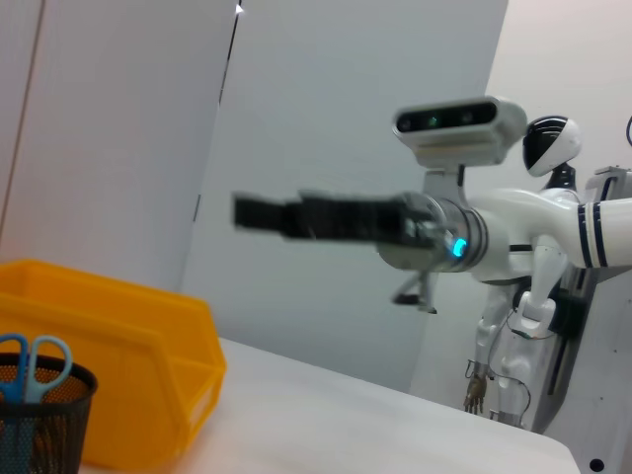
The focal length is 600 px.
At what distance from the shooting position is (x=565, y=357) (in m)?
1.909

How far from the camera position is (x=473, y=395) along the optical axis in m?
2.379

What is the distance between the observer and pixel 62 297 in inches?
22.93

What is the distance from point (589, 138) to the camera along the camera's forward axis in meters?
2.460

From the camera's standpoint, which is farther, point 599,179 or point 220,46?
point 599,179

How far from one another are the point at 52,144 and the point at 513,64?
88.07 inches

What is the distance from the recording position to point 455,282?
2579 mm

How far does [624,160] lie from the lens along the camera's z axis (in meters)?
2.454

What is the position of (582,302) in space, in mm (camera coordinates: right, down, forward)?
(849, 198, 1892)

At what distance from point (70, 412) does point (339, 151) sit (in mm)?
639

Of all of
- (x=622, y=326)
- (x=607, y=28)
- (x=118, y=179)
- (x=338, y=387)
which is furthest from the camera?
(x=607, y=28)

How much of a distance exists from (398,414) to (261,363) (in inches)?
7.78

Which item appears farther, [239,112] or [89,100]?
[239,112]

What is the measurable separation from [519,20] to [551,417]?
1.529 metres

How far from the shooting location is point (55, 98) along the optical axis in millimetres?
574

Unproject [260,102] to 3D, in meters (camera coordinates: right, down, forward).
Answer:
(-0.075, -0.207, 0.910)

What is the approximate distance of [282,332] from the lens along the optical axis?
94.4cm

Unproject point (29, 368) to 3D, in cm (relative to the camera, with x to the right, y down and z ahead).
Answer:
(-17.6, 8.1, 38.1)

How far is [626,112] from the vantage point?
243.2 cm

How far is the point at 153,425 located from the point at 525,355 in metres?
1.566

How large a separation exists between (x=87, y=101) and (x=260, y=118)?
33.3 cm

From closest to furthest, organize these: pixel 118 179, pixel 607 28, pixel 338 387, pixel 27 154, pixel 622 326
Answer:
pixel 27 154 < pixel 118 179 < pixel 338 387 < pixel 622 326 < pixel 607 28
